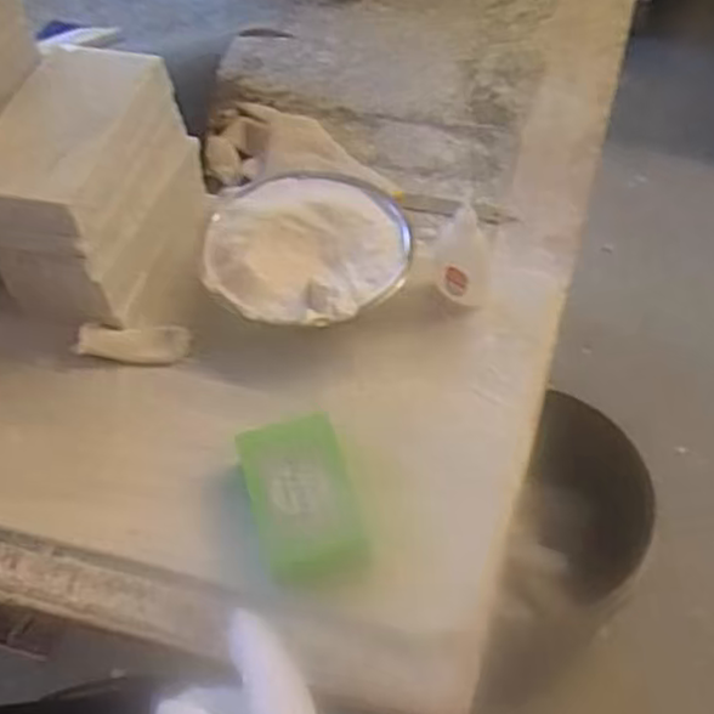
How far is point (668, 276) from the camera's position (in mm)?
1699

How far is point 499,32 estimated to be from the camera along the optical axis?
2.738 ft

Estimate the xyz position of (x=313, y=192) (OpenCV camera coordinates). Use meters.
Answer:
(-0.030, -0.121, 0.639)

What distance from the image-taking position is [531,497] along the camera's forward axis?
3.642 feet

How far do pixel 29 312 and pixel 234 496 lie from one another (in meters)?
0.20

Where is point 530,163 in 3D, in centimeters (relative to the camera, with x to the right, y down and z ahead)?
(15.1, -16.9, 73.6)

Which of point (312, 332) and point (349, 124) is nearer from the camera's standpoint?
point (312, 332)

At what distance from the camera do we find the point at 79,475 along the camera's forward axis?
55.4 centimetres

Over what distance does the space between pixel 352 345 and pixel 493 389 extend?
4.12 inches

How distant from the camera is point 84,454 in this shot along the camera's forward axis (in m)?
0.56

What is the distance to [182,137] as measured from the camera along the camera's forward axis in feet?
2.10

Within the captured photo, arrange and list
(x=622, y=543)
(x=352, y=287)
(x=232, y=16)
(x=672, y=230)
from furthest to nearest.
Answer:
(x=672, y=230)
(x=622, y=543)
(x=232, y=16)
(x=352, y=287)

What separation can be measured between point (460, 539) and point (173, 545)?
0.17 meters

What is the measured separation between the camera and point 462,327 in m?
0.61

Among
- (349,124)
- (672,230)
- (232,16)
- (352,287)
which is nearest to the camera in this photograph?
(352,287)

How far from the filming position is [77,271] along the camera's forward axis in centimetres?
56.6

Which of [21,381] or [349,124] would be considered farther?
[349,124]

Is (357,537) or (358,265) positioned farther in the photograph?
(358,265)

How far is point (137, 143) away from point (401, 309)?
208 mm

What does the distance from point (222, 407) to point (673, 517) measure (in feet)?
3.31

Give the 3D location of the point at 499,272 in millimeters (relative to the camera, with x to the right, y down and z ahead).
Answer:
(108, -64, 637)

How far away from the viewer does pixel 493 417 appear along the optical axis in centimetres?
57.0

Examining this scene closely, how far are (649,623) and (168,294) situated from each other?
38.08 inches
